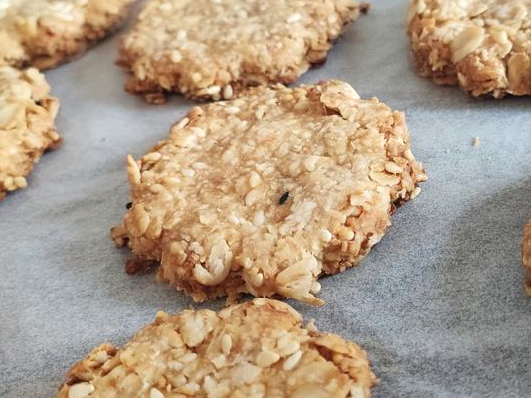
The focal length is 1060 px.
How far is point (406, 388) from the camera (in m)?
0.198
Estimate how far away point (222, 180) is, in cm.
23.1
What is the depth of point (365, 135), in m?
0.231
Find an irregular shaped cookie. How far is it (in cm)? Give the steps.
Position in the image: (269, 191)
Edges: (116, 241), (407, 143)
Size in the image = √((407 - 116)² + (241 - 143)²) = 307 px
Physical size ≈ 6.5 cm
Depth = focal length × physical size / size in the image = 1060 × 6.5 / 307 = 22.4 cm
